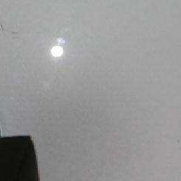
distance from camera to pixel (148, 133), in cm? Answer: about 48.3 cm
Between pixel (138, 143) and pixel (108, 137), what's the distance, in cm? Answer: about 3.9 cm
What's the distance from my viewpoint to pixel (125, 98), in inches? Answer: about 19.8 in
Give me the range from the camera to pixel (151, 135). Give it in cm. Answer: about 48.2 cm
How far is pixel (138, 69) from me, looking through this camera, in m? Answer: about 0.520 m
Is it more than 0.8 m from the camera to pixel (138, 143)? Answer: no
